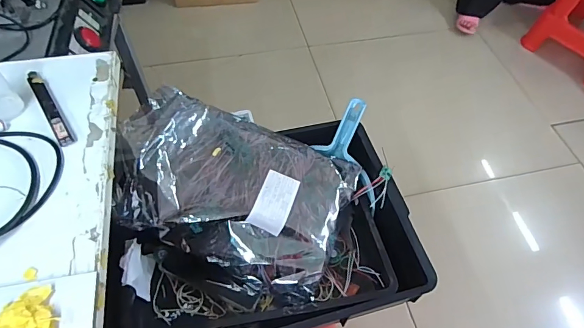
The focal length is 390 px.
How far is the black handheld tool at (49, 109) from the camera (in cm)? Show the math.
Edges: (32, 71), (69, 145)
Real size across the view ≈ 9.8 cm
Size in the image = √((69 − 32)² + (145 − 71)²) = 83 px
Depth = focal length × real size ÷ size in the image = 390 × 9.8 ÷ 83 = 46.0 cm
